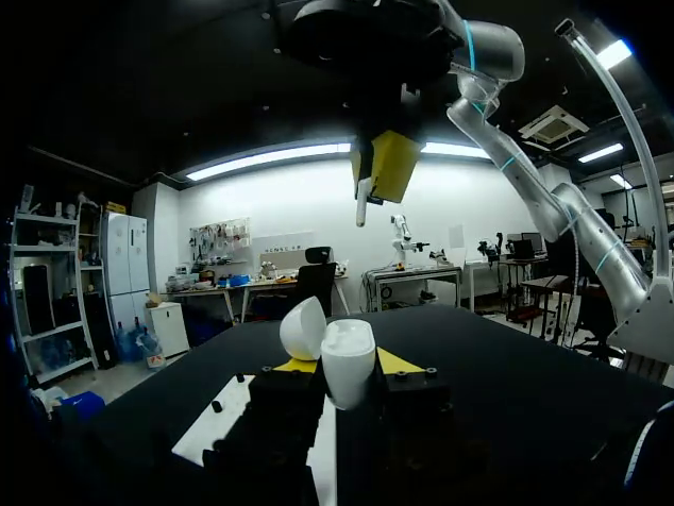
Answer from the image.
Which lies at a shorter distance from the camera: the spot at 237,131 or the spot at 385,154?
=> The spot at 385,154 is nearer.
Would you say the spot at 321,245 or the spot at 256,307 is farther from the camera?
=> My answer is the spot at 321,245.
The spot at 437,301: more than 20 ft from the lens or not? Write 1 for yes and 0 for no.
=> 0
